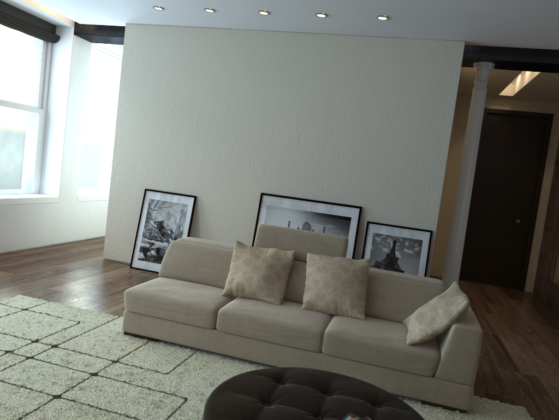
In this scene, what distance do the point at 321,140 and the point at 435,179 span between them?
1315 millimetres

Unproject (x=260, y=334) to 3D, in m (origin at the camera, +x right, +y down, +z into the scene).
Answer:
(-0.13, 0.88, 3.43)

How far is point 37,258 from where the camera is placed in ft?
19.2

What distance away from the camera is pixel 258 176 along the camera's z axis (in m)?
5.69

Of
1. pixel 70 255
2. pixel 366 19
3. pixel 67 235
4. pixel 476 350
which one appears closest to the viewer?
pixel 476 350

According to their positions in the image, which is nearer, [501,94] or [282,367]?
[282,367]

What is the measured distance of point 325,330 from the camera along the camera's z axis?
3374 millimetres

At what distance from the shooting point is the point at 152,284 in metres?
3.91

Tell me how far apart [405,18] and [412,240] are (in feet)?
7.40

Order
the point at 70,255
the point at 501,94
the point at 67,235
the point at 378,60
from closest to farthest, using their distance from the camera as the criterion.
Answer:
the point at 378,60 < the point at 70,255 < the point at 67,235 < the point at 501,94

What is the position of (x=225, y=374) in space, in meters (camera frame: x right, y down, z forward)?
(-0.37, 1.10, 3.26)

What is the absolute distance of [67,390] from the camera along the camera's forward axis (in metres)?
2.79

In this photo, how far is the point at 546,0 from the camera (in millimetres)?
3784

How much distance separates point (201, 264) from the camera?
4.14 metres

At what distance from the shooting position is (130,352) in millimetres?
3430

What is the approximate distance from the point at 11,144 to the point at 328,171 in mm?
4099

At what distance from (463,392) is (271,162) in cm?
333

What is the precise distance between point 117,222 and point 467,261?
217 inches

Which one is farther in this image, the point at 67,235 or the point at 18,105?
the point at 67,235

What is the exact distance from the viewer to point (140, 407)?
2.71 metres

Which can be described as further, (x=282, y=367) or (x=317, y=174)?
(x=317, y=174)

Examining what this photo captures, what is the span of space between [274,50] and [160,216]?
7.88 ft

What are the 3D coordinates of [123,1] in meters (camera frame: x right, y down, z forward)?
(-1.67, -2.22, 5.17)
